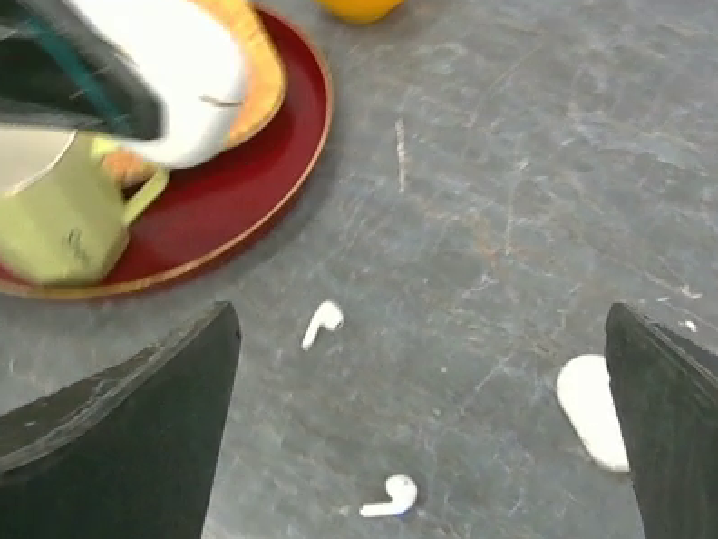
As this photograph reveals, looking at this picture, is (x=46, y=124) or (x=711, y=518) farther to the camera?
(x=46, y=124)

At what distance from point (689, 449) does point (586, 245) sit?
0.38m

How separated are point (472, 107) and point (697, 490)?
467 mm

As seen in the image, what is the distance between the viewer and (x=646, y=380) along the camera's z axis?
12.0 centimetres

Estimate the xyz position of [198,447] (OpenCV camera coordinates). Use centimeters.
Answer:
(-2.8, 3.1, 13.0)

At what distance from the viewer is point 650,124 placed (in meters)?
0.51

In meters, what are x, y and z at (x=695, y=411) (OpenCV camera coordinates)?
(0.048, 0.020, 0.098)

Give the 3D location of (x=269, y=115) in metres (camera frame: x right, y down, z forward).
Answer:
(-0.064, -0.111, 0.513)

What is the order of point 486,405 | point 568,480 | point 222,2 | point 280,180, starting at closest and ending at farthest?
1. point 568,480
2. point 486,405
3. point 280,180
4. point 222,2

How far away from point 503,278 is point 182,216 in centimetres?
22.3

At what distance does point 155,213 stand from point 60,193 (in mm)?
111

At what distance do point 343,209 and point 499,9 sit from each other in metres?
0.25

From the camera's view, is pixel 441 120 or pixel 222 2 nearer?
pixel 441 120

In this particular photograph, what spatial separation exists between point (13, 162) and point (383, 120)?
25.3cm

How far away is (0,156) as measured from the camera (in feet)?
1.32

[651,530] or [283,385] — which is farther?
[283,385]

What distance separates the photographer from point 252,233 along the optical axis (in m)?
0.46

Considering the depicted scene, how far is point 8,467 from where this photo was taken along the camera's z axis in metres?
0.07

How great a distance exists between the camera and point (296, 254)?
478 millimetres

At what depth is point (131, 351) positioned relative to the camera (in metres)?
0.45

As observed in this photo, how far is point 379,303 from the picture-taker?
0.45m

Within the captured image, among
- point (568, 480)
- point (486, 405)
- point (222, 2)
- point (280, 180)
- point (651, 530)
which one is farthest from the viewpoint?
point (222, 2)

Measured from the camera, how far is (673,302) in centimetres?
43.2
